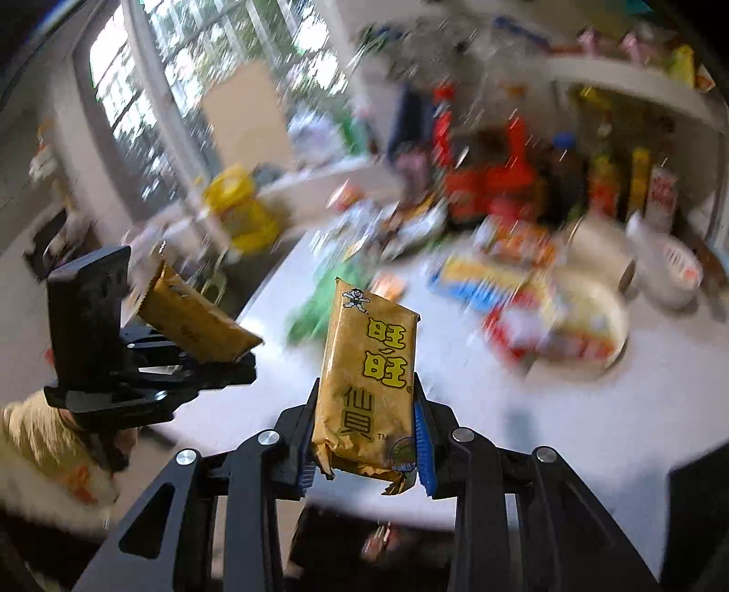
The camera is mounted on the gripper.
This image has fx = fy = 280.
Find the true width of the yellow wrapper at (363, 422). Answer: about 3.4 cm
